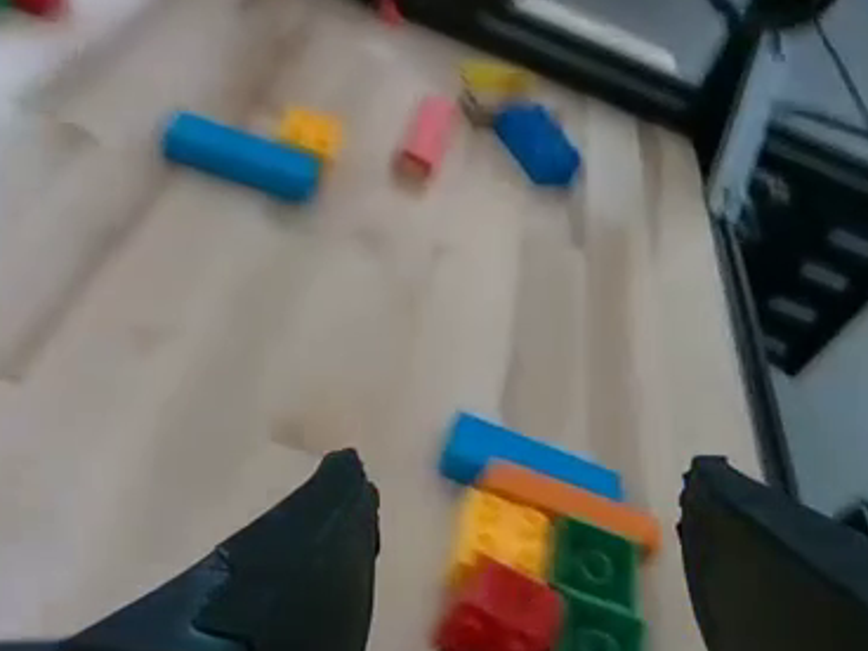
Image up/down needed from the gripper's centerline for the red cube at pixel (498, 628) = down
the red cube at pixel (498, 628) camera depth (millimetres) = 240
approach-axis distance from fingertips to the orange bar at pixel (510, 479) (millimetres) = 161
